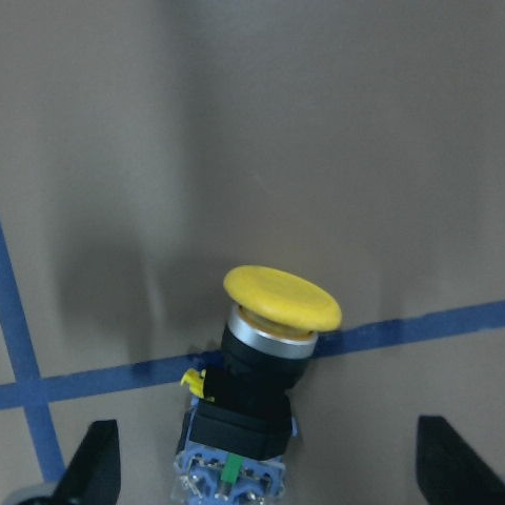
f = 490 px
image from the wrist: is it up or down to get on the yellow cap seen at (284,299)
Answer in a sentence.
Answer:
It's up.
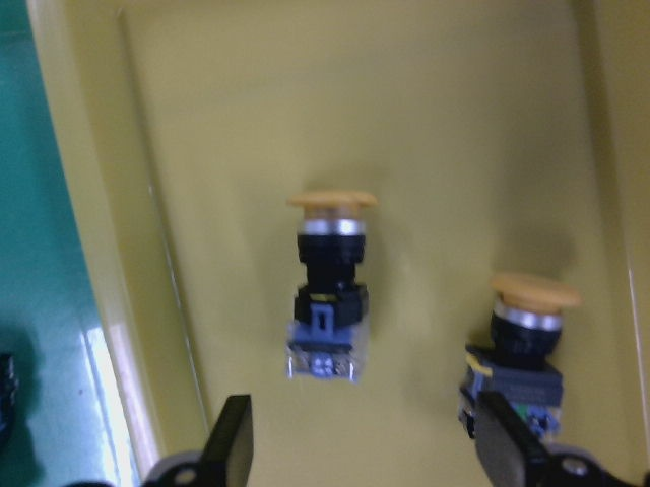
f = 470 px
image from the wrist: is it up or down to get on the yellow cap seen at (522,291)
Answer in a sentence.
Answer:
It's up.
